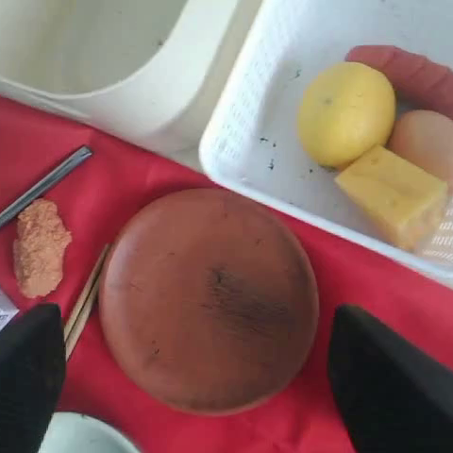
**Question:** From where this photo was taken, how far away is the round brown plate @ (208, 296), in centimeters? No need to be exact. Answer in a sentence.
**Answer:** The distance between the lens and the round brown plate @ (208, 296) is 32 cm.

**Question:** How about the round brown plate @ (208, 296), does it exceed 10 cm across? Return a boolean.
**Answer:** true

